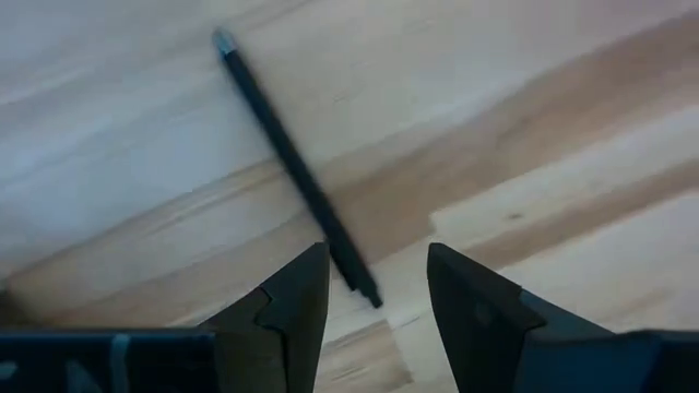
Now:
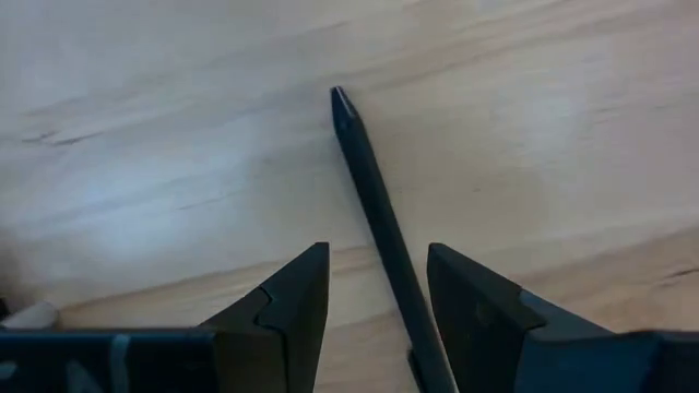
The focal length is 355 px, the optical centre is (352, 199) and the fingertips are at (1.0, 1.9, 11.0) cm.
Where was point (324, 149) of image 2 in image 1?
[220, 84]
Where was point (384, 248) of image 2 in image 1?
[292, 165]
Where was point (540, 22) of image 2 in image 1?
out of view
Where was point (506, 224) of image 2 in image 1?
[375, 123]
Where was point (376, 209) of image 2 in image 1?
[278, 130]
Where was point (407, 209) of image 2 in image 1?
[298, 125]
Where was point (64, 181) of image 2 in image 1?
out of view
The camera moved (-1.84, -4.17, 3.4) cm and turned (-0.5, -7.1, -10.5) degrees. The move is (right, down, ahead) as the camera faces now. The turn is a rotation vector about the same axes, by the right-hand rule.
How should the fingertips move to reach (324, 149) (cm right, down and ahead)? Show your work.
Match in image 1: (220, 84)
Lens distortion: small
Without the rotation = (220, 84) rotated by (0.5, 7.1, 10.5) degrees = (290, 67)
Disparity in y = 67 - 149 = -82 px
Pixels from centre = 67 - 199 = -132 px
Depth = (focal length * move down - pixels from centre * move ahead) / disparity = (355 * (-4.17) - (-132) * 3.4) / (-82) = (-1480.35 - (-448.8)) / (-82) = -1031.55 / (-82) = 12.6 cm
Right of the camera = (x - centre x) * depth / focal length = (324 - 352) * 12.6 / 355 = -1.0 cm
Down from the camera = (y - centre y) * depth / focal length = (149 - 199) * 12.6 / 355 = -1.8 cm
Offset = (right, down, depth) - fingertips = (-1.0, -1.8, 12.6) - (1.0, 1.9, 11.0) = (-2.0, -3.7, 1.6) cm
Between the fingers? no
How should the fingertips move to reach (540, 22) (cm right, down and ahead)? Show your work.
Match in image 1: out of view, so can't triangulate
Estimated depth ≈ 11.1 cm
Right of the camera = (x - centre x) * depth / focal length = (540 - 352) * 11.1 / 355 = 5.9 cm
Down from the camera = (y - centre y) * depth / focal length = (22 - 199) * 11.1 / 355 = -5.5 cm
Offset = (right, down, depth) - fingertips = (5.9, -5.5, 11.1) - (1.0, 1.9, 11.0) = (4.9, -7.4, 0.1) cm
Between the fingers? no
